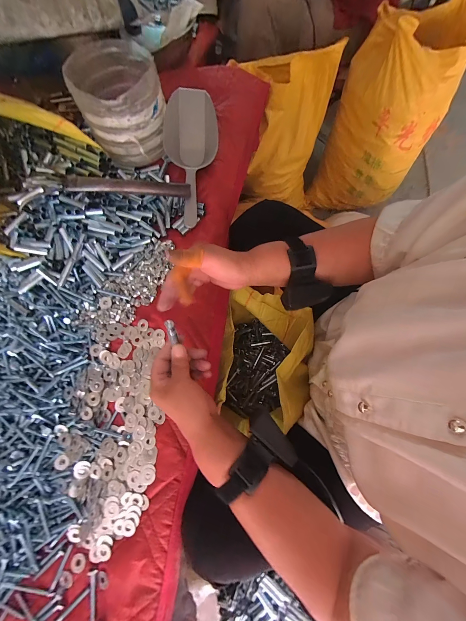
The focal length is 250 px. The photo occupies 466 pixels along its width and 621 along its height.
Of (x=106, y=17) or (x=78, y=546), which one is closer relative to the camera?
(x=78, y=546)

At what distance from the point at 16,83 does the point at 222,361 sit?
858 millimetres

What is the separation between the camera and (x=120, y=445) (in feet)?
1.325

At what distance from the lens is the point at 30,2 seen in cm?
43.6

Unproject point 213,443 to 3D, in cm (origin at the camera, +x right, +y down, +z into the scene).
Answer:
(-2.2, 15.5, 29.3)

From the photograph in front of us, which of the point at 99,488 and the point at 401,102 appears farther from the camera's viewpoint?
the point at 401,102

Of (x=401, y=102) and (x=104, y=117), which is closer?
(x=104, y=117)

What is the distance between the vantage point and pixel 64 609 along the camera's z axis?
0.346m

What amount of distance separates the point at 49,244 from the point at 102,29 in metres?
0.449

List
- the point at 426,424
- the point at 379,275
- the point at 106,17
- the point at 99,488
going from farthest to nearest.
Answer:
the point at 106,17
the point at 99,488
the point at 379,275
the point at 426,424

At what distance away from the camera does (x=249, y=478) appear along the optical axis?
11.17 inches

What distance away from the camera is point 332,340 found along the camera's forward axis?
1.468ft

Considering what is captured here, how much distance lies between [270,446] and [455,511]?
0.568 ft

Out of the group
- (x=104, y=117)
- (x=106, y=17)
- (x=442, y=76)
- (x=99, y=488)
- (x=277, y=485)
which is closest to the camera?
(x=277, y=485)

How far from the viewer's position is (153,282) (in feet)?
1.561

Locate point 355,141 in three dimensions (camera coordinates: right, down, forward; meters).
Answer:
(0.359, -0.495, 0.736)

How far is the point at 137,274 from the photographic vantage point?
0.477 meters

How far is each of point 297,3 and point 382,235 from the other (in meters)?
0.799

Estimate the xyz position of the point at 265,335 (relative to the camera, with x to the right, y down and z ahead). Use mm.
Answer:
(77, 59, 597)

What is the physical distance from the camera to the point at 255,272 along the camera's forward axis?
0.344 metres

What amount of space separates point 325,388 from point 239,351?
0.266 m

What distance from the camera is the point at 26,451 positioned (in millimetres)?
402

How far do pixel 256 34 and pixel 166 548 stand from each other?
1.244 m
